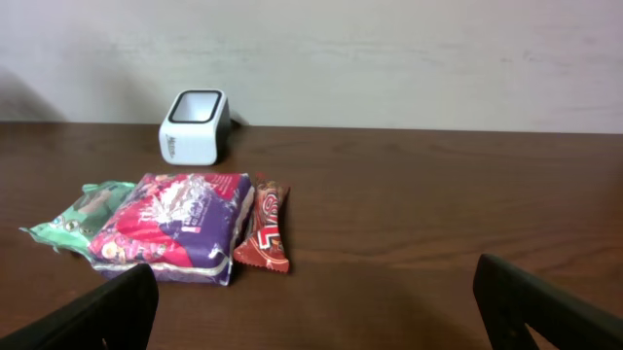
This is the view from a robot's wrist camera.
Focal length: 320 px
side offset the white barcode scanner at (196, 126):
0.166 metres to the left
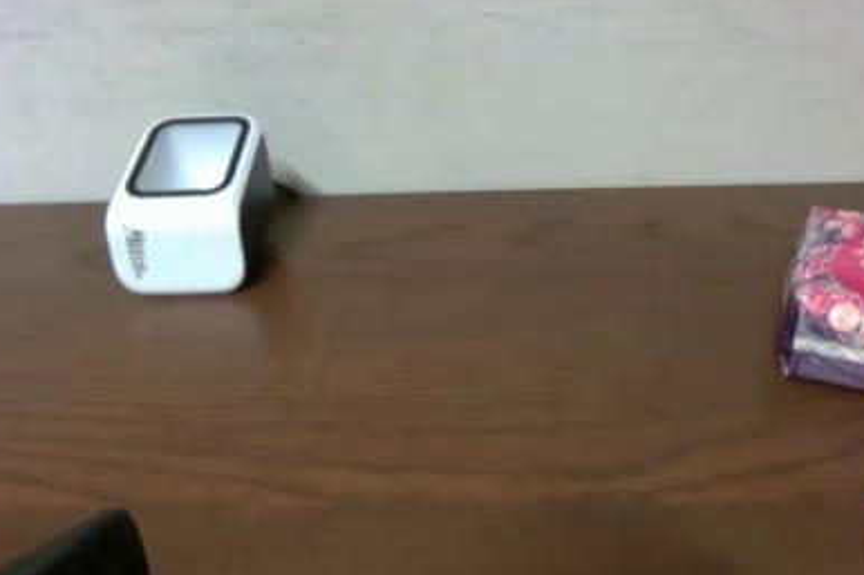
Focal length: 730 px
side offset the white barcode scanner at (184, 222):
0.193 metres to the left
